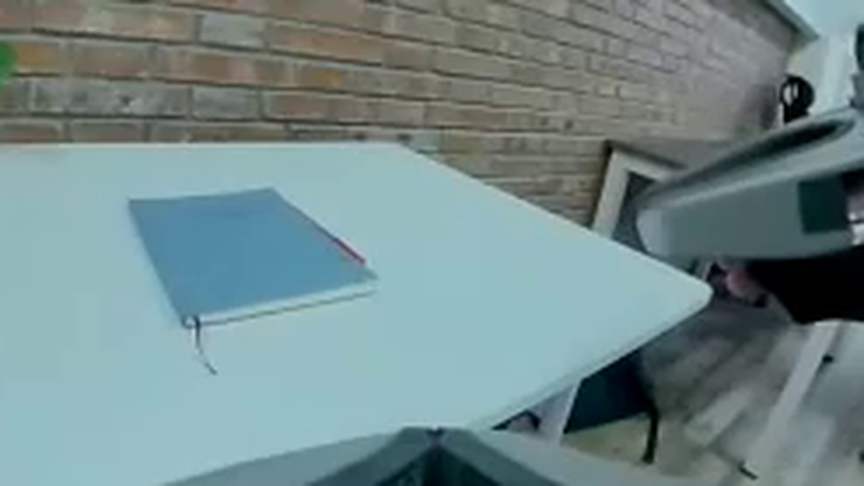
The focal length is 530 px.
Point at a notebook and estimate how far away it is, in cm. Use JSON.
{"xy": [253, 253], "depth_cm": 41.0}
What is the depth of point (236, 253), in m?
0.405
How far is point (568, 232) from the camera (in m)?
0.635
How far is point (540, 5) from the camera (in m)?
1.256
